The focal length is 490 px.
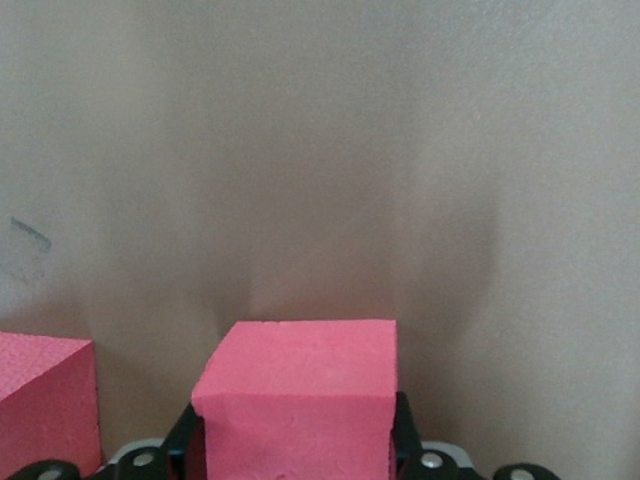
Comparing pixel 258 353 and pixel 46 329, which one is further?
pixel 46 329

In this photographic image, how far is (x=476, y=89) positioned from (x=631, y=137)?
52 mm

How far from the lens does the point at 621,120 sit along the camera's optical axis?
0.156 metres

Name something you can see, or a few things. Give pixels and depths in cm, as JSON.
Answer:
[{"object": "red block", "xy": [298, 402], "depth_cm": 13.3}]

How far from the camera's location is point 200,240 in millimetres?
191

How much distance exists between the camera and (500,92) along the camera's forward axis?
0.161 metres

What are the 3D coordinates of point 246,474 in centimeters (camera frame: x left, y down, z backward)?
(2.1, 6.7, -13.8)

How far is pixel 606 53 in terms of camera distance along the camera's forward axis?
0.153 m

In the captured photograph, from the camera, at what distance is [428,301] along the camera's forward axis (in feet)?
0.585

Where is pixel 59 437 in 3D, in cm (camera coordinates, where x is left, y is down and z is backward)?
(10.2, 7.7, -19.1)

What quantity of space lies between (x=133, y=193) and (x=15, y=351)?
8.0cm

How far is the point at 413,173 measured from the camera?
0.171 meters

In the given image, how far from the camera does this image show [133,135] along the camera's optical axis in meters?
0.188

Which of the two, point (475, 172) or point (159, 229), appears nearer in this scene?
point (475, 172)

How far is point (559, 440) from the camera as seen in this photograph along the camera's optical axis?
0.179 meters

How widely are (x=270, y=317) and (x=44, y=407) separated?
3.54 inches

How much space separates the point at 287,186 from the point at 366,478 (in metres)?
0.101
